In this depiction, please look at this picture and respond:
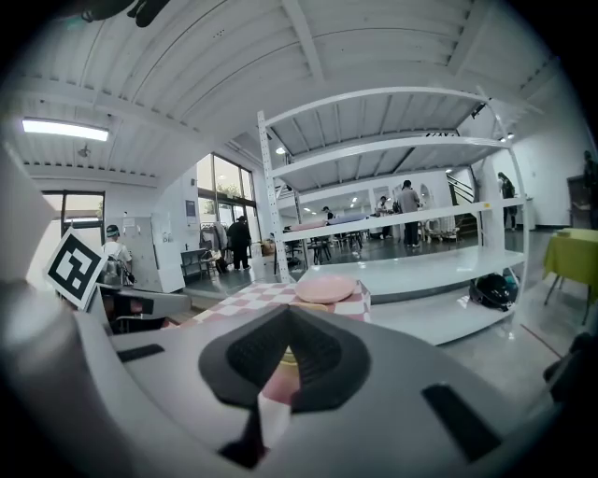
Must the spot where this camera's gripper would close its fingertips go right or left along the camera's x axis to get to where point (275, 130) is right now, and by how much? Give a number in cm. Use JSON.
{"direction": "left", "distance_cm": 12.6}

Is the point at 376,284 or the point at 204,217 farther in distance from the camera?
the point at 204,217

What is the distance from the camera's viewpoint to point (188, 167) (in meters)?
2.167

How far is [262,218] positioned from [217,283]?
392.4 centimetres

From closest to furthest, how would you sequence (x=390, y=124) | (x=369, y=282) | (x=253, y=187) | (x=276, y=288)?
(x=276, y=288) < (x=369, y=282) < (x=390, y=124) < (x=253, y=187)

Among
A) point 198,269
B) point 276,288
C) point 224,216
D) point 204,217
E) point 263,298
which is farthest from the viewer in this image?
point 224,216

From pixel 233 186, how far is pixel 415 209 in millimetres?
5900

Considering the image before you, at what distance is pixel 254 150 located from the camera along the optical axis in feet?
17.027

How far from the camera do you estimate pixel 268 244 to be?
5.793m

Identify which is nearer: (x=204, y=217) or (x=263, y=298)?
(x=263, y=298)

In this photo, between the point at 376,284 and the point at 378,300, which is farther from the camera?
the point at 378,300

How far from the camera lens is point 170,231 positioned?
104.27 inches

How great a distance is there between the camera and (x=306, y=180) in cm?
112.2

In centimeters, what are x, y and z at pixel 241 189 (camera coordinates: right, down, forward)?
(-207.8, -201.9, 549.2)

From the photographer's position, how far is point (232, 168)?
5.138 m

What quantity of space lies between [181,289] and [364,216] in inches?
139.01

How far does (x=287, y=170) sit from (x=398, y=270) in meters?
1.036

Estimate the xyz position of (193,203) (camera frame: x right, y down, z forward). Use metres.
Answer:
(-2.672, -0.952, 3.360)

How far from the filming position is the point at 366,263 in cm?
116.3

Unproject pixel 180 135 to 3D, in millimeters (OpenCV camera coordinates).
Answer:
(-1667, -1550, 1509)

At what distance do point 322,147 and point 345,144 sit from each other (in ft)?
0.762

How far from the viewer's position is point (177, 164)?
2.094 metres

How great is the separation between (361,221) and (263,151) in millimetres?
789

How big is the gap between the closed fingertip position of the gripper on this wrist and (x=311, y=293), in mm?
474

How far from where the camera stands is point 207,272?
3.322 metres

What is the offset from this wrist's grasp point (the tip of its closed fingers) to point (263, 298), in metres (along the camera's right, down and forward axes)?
(-0.121, 0.211, 0.486)

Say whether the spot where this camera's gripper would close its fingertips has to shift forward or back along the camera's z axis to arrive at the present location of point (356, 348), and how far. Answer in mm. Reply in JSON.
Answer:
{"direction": "back", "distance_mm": 55}
